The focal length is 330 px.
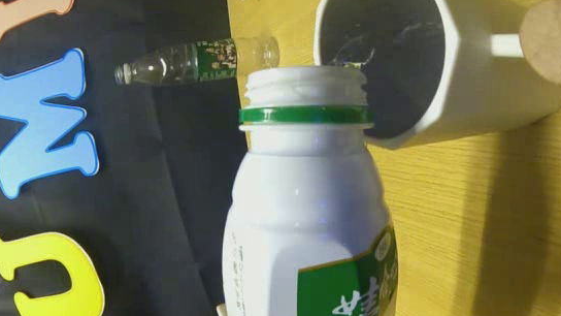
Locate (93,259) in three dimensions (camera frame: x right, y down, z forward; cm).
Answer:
(-47.0, 26.0, 68.6)

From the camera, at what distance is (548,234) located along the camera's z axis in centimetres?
14.2

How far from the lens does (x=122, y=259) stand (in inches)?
28.02

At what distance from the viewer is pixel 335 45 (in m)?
0.14

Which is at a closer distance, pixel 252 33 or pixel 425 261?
pixel 425 261

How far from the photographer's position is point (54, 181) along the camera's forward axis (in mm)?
664

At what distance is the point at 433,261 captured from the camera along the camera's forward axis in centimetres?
23.8

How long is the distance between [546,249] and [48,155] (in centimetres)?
89.3

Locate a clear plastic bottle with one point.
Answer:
(187,62)

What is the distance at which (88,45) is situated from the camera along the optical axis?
691 millimetres

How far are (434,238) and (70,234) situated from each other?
78.2 centimetres

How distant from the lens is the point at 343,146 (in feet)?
0.29

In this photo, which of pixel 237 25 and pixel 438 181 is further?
pixel 237 25

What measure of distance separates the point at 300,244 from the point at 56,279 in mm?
859

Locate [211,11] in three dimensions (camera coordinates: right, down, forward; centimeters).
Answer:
(-19.3, -45.6, 80.1)

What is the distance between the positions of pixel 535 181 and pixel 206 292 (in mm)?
814

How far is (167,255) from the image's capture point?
0.75 meters

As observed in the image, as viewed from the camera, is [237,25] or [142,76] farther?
[237,25]
